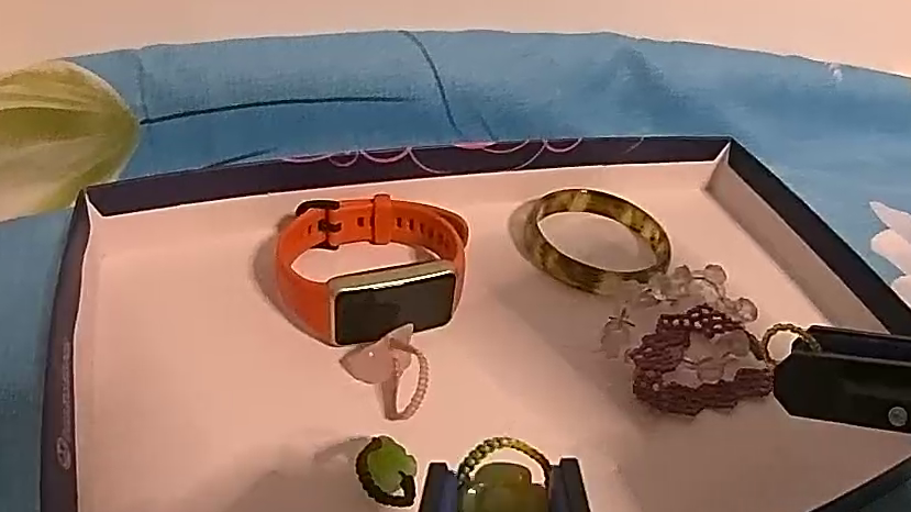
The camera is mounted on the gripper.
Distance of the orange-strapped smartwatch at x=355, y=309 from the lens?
0.206 m.

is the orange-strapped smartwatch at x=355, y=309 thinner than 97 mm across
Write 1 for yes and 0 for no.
1

